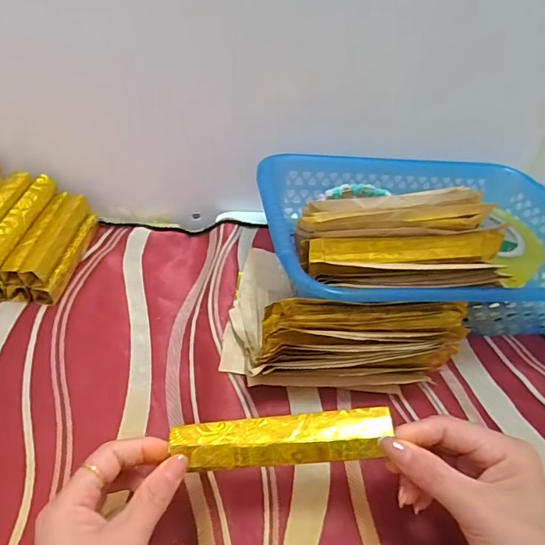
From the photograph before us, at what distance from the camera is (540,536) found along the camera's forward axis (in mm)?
223

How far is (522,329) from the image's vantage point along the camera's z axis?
16.43 inches

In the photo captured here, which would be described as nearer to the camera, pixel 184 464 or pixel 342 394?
pixel 184 464

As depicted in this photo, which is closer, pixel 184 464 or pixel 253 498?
pixel 184 464

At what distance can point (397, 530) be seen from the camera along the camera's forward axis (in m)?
0.289

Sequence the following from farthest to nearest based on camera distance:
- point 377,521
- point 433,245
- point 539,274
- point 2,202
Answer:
1. point 539,274
2. point 2,202
3. point 433,245
4. point 377,521

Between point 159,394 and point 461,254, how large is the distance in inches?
10.60

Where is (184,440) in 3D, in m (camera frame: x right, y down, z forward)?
(-0.051, 0.098, 0.257)

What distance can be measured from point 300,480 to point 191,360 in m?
0.137

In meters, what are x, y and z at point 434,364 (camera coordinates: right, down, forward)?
(0.132, 0.075, 0.365)

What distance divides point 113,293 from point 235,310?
0.130 m

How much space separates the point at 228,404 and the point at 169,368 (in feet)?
0.215

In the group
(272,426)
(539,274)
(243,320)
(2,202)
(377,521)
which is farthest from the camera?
(539,274)

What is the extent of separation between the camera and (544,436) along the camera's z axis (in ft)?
1.161

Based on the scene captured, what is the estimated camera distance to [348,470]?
0.317 meters

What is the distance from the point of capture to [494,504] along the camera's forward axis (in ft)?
0.748

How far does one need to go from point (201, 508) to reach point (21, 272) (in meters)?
0.268

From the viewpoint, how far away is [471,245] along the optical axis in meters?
0.363

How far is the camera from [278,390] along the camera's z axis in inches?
14.23

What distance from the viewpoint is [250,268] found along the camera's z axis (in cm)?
46.0

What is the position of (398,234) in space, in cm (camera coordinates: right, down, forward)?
(10.2, -3.1, 36.2)

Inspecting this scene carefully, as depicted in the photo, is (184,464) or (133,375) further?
(133,375)

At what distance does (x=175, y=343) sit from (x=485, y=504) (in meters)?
0.268
